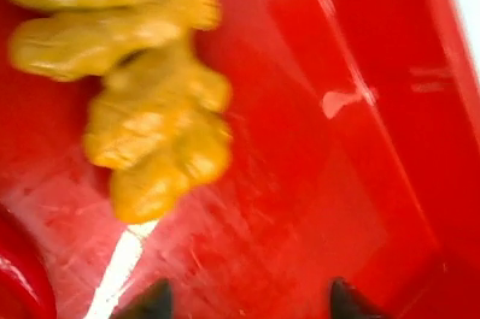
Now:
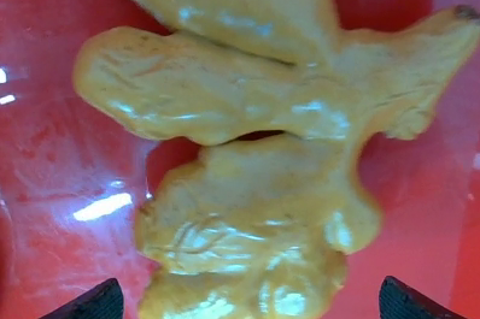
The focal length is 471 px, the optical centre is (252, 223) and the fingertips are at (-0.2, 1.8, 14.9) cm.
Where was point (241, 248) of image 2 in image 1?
[153, 126]
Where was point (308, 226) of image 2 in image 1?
[185, 96]
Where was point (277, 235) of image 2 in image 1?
[171, 108]
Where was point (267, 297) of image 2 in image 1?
[188, 160]
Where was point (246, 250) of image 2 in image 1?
[157, 126]
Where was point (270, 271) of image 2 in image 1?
[179, 137]
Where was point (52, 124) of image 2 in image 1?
[19, 129]
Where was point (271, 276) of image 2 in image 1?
[182, 141]
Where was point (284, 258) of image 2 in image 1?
[182, 124]
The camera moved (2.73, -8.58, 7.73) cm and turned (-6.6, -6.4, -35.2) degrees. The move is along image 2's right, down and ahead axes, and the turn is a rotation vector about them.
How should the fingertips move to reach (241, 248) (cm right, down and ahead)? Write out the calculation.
Same point in image 1: (153, 126)
Lens distortion: small
With the camera's turn undone = (153, 126) rotated by (6.6, 6.4, 35.2) degrees = (293, 47)
Shift in y = 47 − 248 = -201 px
Pixels from centre = 47 − 223 = -176 px
Depth = (focal length × move down − pixels from centre × move ahead) / shift = (471 × (-8.58) − (-176) × 7.73) / (-201) = (-4041.18 − (-1360.48)) / (-201) = -2680.7 / (-201) = 13.3 cm
Right of the camera = (x − centre x) × depth / focal length = (241 − 252) × 13.3 / 471 = -0.3 cm
Down from the camera = (y − centre y) × depth / focal length = (248 − 223) × 13.3 / 471 = 0.7 cm
Offset = (right, down, depth) − fingertips = (-0.3, 0.7, 13.3) − (-0.2, 1.8, 14.9) = (-0.1, -1.1, -1.6) cm
If I closed now, would that point be between the fingertips? no
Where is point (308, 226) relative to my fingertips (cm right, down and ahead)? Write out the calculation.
Same point in image 1: (185, 96)
Lens distortion: small
With the camera's turn undone = (185, 96) rotated by (6.6, 6.4, 35.2) degrees = (338, 39)
Shift in y = 39 − 226 = -187 px
Pixels from centre = 39 − 223 = -184 px
Depth = (focal length × move down − pixels from centre × move ahead) / shift = (471 × (-8.58) − (-184) × 7.73) / (-187) = (-4041.18 − (-1422.32)) / (-187) = -2618.86 / (-187) = 14.0 cm
Right of the camera = (x − centre x) × depth / focal length = (308 − 252) × 14.0 / 471 = 1.7 cm
Down from the camera = (y − centre y) × depth / focal length = (226 − 223) × 14.0 / 471 = 0.1 cm
Offset = (right, down, depth) − fingertips = (1.7, 0.1, 14.0) − (-0.2, 1.8, 14.9) = (1.9, -1.7, -0.9) cm
If I closed now, would that point be between the fingertips? maybe
